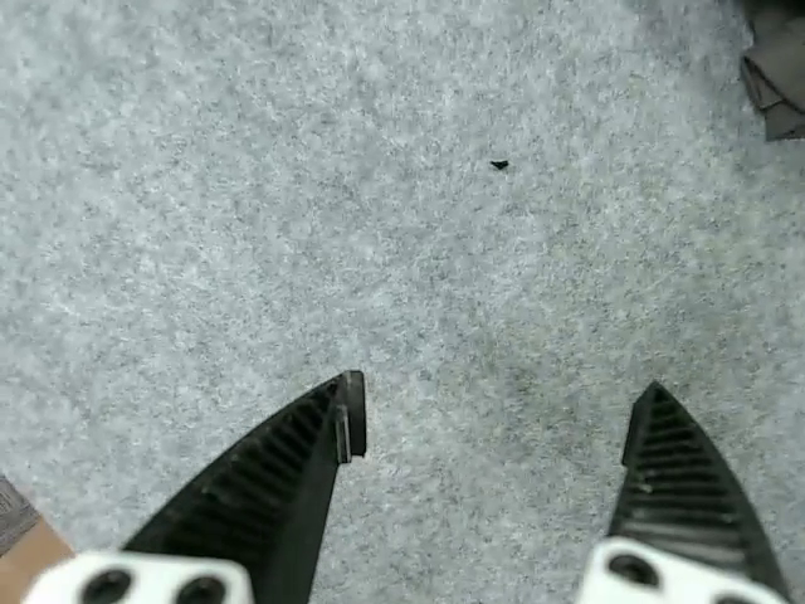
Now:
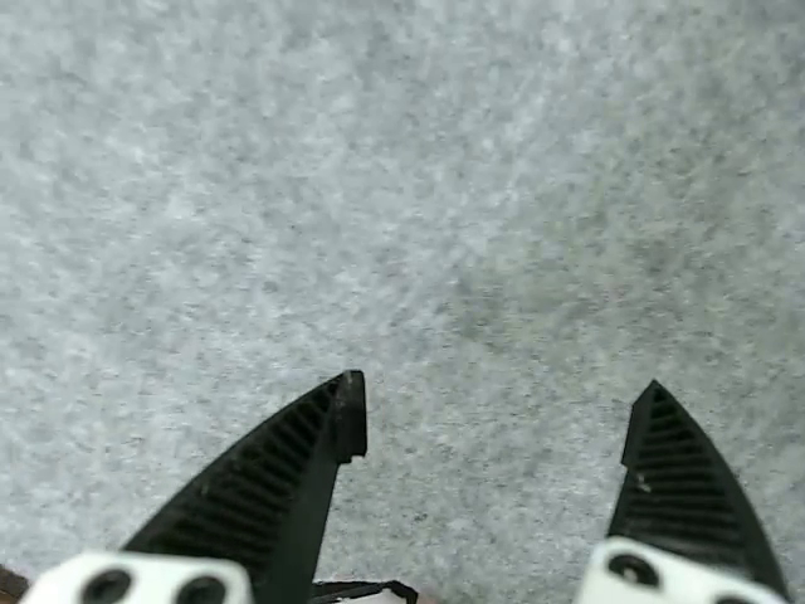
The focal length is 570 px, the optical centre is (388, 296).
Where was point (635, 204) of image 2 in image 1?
[714, 384]
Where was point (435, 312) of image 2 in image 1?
[543, 428]
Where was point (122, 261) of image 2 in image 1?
[319, 326]
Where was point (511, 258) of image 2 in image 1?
[613, 401]
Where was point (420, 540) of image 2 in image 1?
out of view
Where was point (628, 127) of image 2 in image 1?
[721, 328]
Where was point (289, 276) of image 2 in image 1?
[441, 370]
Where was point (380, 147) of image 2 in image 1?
[542, 295]
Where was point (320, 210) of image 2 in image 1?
[482, 327]
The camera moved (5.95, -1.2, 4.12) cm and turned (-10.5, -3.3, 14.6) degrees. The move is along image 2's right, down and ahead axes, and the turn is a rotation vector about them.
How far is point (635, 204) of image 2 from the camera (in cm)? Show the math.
In image 1: (714, 384)
Lens distortion: small
Corrected for the turn = (714, 384) rotated by (10.5, 3.3, -14.6) degrees = (758, 189)
Shift in x = 758 - 635 = 123 px
Pixels from centre = 758 - 388 = 370 px
Depth = (focal length * move right - pixels from centre * move ahead) / shift = (570 * 5.95 - 370 * 4.12) / 123 = (3391.5 - 1524.4) / 123 = 1867.1 / 123 = 15.2 cm
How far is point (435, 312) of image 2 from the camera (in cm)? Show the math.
In image 1: (543, 428)
Lens distortion: small
Corrected for the turn = (543, 428) rotated by (10.5, 3.3, -14.6) degrees = (591, 277)
Shift in x = 591 - 435 = 156 px
Pixels from centre = 591 - 388 = 203 px
Depth = (focal length * move right - pixels from centre * move ahead) / shift = (570 * 5.95 - 203 * 4.12) / 156 = (3391.5 - 836.36) / 156 = 2555.14 / 156 = 16.4 cm
